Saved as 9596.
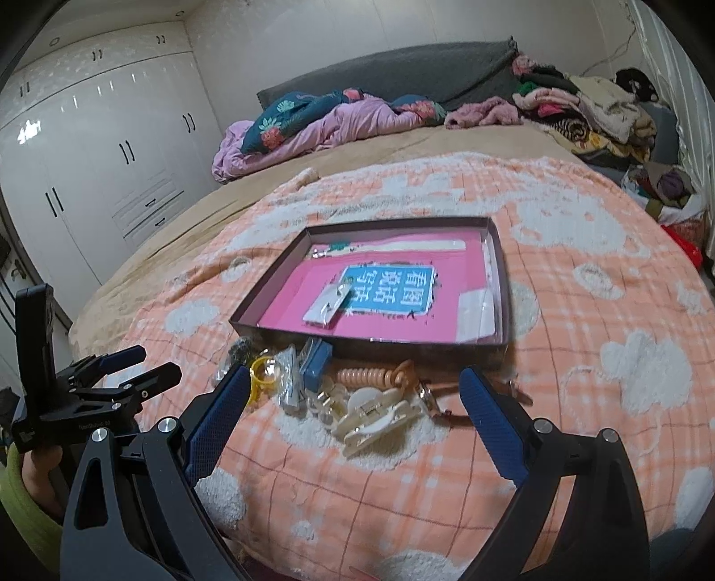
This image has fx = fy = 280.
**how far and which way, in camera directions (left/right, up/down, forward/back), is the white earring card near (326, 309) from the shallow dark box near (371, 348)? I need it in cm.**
Left: 4.8 centimeters, then up: 3.1 centimeters, then forward: 7.9 centimeters.

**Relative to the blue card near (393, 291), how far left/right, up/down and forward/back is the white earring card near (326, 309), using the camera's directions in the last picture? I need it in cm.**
Left: 8.0 centimeters, then down: 2.1 centimeters, then back: 0.7 centimeters.

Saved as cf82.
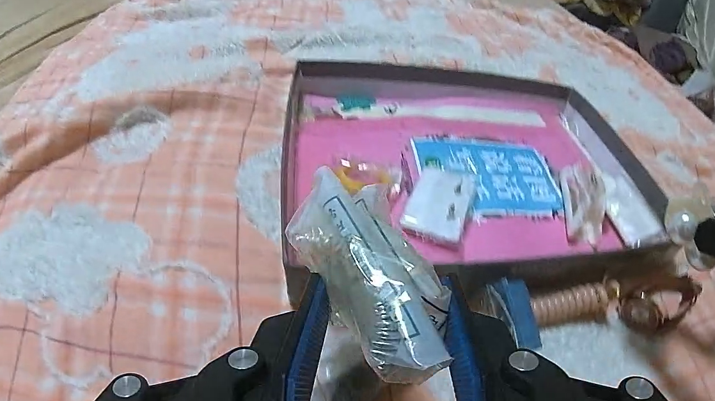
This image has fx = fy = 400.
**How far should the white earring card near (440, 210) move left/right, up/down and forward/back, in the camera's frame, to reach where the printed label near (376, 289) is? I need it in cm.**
Left: 4.1 centimeters, then down: 1.6 centimeters, then back: 15.2 centimeters.

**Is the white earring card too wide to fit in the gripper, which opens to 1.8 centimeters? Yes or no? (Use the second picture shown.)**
Yes.

